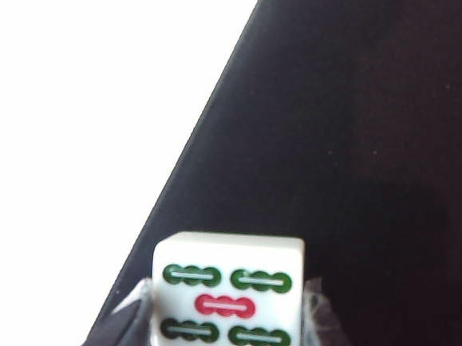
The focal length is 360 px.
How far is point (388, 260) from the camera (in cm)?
11.7
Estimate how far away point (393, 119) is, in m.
0.12
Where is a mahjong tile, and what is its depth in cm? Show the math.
Pixel: (227, 289)
Opposite edges: (154, 288), (302, 291)
Apparent size = √((302 − 154)² + (291 − 288)²) = 148 px
Physical size ≈ 4.0 cm
Distance = focal length × physical size / apparent size = 360 × 4.0 / 148 = 9.7 cm
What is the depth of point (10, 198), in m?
0.14
